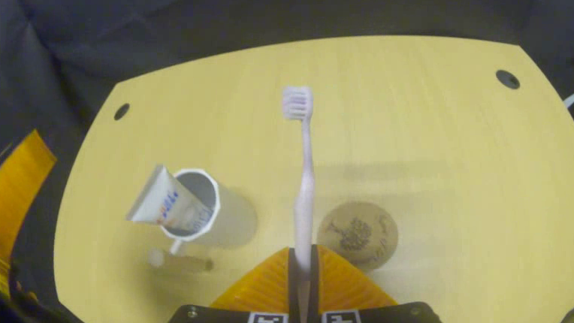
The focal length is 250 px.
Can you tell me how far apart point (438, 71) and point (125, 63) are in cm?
85.8

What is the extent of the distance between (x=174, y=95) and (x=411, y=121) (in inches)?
17.75

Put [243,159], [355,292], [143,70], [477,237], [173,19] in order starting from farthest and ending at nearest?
[143,70] → [173,19] → [243,159] → [477,237] → [355,292]

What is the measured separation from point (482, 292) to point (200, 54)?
2.830 ft

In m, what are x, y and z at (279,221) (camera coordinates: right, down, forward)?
(-0.009, 0.081, 0.287)

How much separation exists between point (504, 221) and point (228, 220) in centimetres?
32.0

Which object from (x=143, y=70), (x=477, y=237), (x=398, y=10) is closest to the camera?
(x=477, y=237)

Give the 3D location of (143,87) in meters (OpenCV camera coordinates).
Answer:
(-0.368, -0.216, 0.533)

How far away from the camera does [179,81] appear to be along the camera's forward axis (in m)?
0.498

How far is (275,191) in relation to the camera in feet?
1.014

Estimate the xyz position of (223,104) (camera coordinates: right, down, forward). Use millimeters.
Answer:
(-113, -116, 420)

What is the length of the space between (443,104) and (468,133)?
6.7 cm

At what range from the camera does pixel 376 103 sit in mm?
348

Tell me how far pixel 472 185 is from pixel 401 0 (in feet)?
1.586

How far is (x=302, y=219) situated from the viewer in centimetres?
12.7

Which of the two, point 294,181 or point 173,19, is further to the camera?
point 173,19

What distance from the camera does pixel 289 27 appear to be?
53.9 centimetres

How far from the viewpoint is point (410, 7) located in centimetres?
41.6

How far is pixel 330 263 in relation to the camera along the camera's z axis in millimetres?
118

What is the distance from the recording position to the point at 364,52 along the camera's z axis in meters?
0.418

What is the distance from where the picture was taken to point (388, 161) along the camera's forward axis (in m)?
0.293

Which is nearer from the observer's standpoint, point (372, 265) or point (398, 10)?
point (372, 265)

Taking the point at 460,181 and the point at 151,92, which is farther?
the point at 151,92
